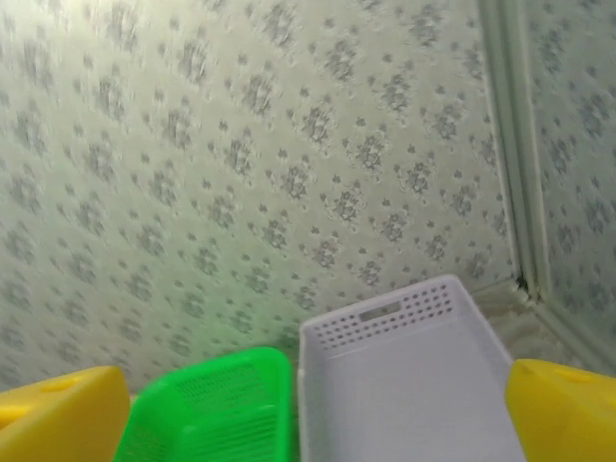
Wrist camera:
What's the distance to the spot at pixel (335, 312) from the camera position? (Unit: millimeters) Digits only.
616
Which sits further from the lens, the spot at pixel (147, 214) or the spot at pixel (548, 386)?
spot at pixel (147, 214)
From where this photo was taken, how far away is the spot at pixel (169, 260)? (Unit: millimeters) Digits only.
599
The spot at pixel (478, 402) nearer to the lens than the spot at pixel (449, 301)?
yes
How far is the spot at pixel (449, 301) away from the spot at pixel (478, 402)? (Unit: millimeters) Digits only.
159
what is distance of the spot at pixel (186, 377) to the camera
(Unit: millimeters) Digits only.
600
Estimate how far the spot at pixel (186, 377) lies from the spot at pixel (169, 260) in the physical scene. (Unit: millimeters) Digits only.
182
